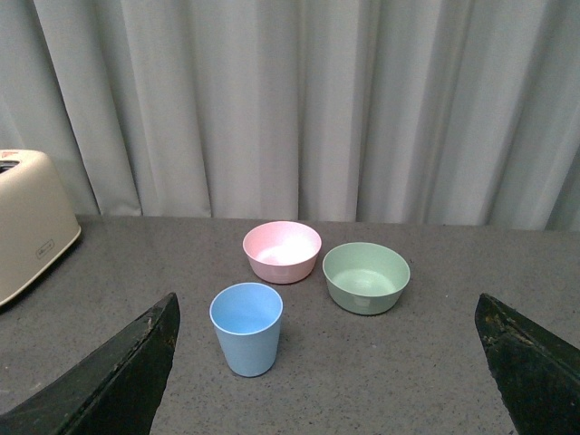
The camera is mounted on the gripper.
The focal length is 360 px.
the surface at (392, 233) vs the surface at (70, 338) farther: surface at (392, 233)
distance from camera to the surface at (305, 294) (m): 0.52
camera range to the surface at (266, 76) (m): 0.57
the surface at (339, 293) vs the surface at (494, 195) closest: surface at (339, 293)
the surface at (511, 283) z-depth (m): 0.54
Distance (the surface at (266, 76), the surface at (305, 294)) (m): 0.34
